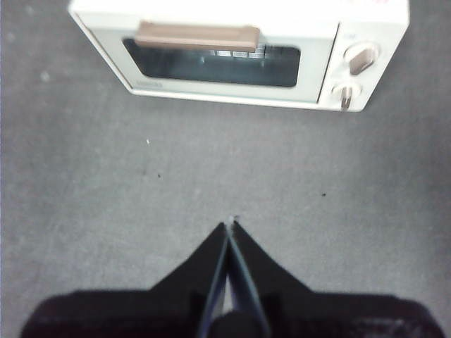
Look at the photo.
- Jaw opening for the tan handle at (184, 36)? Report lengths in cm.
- The tan handle at (184, 36): about 2.3 centimeters.
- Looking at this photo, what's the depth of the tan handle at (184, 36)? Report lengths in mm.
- 335 millimeters, roughly.
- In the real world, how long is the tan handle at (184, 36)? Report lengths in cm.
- around 13.0 centimeters
